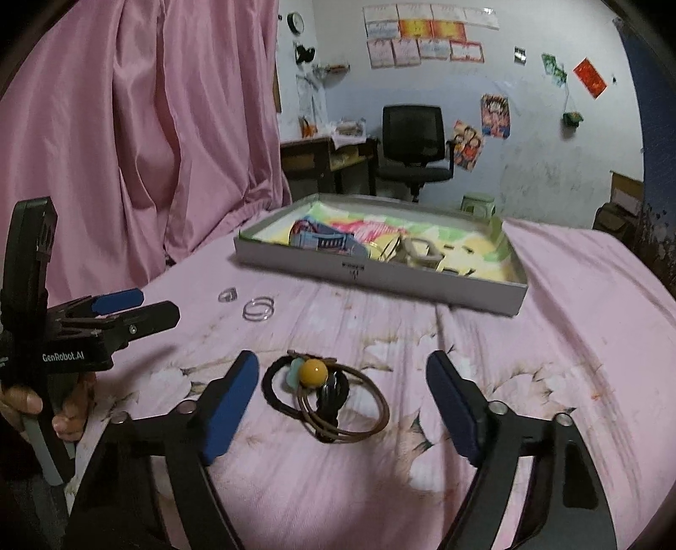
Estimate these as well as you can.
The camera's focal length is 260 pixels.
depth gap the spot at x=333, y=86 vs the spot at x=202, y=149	96.4 cm
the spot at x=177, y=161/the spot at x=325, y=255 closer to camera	the spot at x=325, y=255
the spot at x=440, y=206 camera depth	193.5 cm
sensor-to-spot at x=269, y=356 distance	17.4 cm
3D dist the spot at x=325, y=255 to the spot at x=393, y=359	12.5 cm
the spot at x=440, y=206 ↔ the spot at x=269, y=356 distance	208.0 cm
